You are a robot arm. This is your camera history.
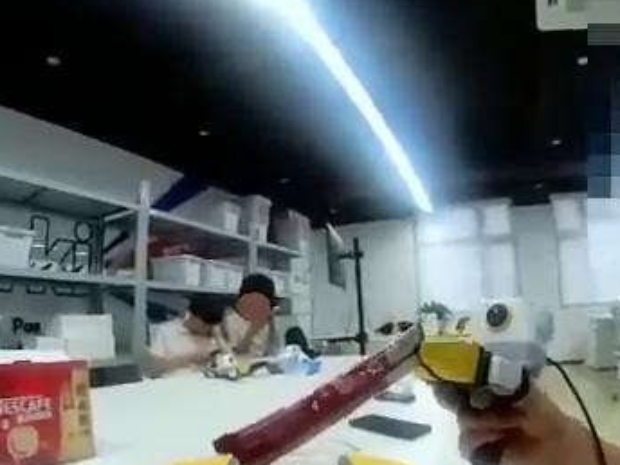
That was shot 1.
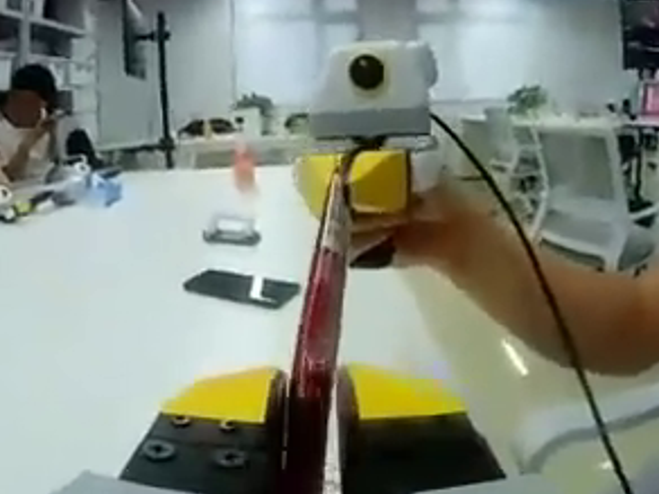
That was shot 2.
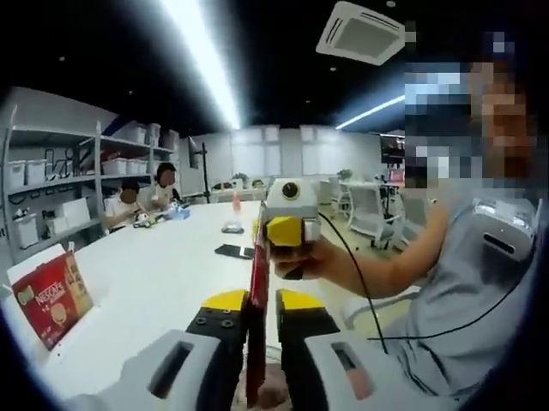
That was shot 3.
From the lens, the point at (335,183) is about 4.00 metres away.
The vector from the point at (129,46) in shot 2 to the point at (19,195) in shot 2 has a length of 0.98 metres.
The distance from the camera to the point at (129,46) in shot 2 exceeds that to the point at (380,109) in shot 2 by 1.50 metres.
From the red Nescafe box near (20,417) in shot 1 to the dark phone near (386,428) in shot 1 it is 0.65 metres.
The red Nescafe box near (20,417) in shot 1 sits 0.37 metres from the camera.
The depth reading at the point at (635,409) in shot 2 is 0.46 metres.
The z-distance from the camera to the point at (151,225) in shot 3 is 1.06 metres.
